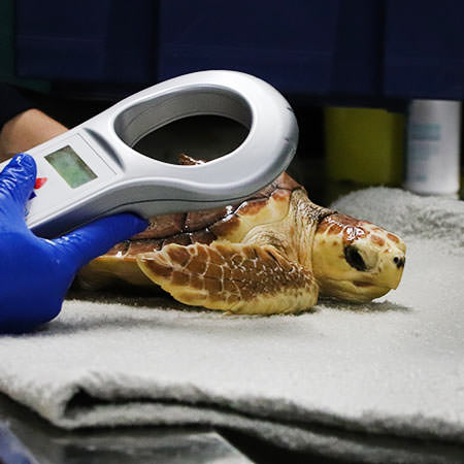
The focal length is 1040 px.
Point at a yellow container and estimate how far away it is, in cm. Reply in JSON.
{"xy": [364, 145], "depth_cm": 135.7}
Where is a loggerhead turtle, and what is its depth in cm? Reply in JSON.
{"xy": [256, 254], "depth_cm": 79.8}
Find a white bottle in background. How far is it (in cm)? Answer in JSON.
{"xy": [433, 147], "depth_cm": 125.8}
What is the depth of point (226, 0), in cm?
109.6
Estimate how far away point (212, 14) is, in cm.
109.4
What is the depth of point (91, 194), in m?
0.68
